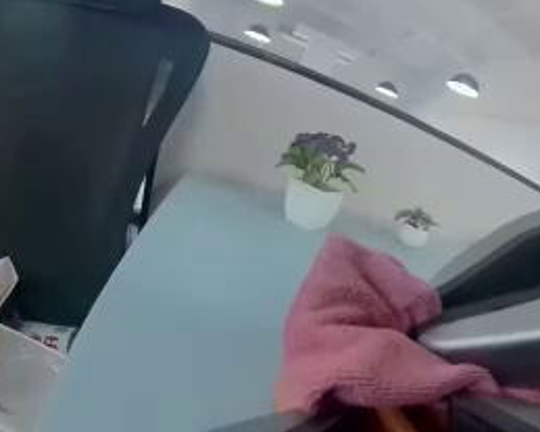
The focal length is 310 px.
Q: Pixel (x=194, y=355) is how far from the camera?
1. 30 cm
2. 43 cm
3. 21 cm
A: 3
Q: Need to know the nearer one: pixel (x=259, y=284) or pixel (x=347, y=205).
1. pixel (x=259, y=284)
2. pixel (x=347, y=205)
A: 1
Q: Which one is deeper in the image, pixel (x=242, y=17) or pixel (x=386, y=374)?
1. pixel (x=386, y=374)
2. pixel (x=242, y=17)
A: 2
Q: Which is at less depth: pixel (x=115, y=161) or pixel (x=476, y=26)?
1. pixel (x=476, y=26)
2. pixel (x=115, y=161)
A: 2
